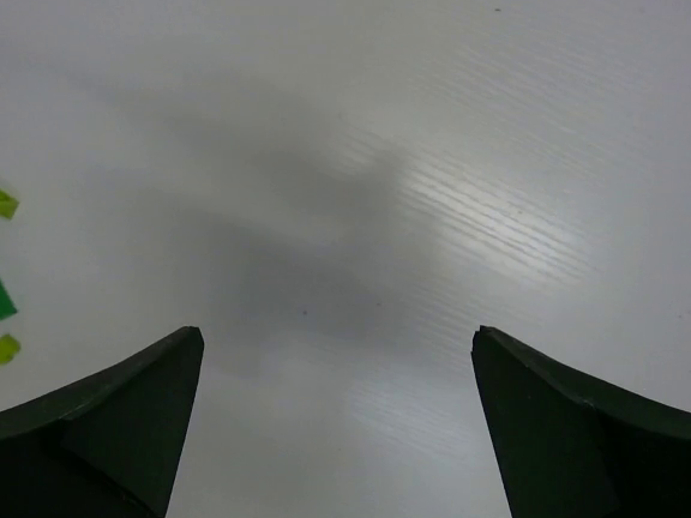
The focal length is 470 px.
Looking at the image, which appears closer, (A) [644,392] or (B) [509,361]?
(B) [509,361]

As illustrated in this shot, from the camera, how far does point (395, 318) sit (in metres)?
0.263

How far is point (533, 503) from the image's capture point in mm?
103

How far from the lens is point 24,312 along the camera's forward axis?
10.90 inches

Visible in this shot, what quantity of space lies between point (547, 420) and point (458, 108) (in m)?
0.186

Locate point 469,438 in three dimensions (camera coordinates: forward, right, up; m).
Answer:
(0.271, 0.072, -0.104)

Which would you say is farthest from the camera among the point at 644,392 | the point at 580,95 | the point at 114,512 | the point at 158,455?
the point at 644,392

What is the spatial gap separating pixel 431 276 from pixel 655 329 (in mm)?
126

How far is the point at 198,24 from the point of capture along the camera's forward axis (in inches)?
9.70

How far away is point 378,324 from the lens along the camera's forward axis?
0.264 m

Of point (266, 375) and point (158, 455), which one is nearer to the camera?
point (158, 455)

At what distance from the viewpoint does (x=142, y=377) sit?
0.104 m

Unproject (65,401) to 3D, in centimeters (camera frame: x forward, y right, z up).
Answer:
(8.8, -5.3, -2.7)

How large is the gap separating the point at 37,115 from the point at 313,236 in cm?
16.6

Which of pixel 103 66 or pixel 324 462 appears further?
pixel 324 462

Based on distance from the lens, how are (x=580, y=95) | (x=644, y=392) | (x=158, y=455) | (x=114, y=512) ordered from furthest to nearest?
(x=644, y=392), (x=580, y=95), (x=158, y=455), (x=114, y=512)

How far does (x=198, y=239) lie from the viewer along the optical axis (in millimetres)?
263

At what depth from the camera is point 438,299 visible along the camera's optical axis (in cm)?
26.0

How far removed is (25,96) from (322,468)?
0.269 metres

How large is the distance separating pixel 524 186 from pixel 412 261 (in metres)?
0.071

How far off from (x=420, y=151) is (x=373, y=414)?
15.0 centimetres

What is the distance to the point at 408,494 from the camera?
0.914ft

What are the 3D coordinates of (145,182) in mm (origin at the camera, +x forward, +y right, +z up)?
(260, -110, 42)
